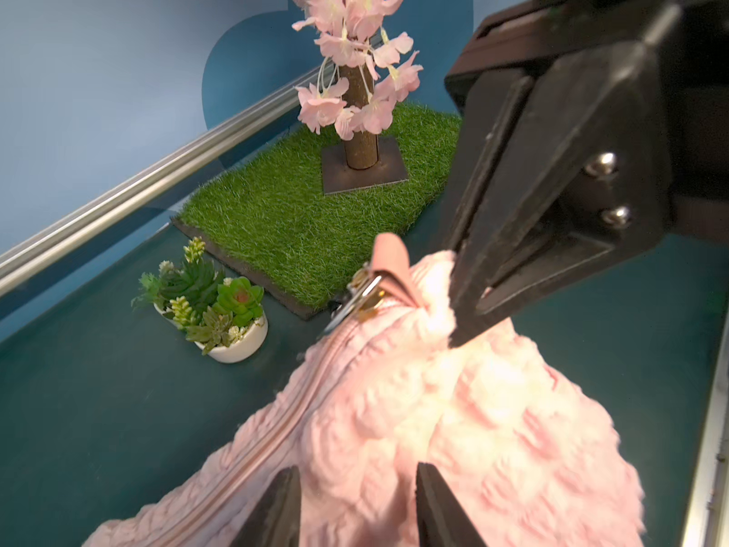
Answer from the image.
<question>Distance from the end of the fingers to the decoration at pixel (x=353, y=103), please. In m, please. Answer in JSON.</question>
<answer>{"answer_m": 0.275}</answer>
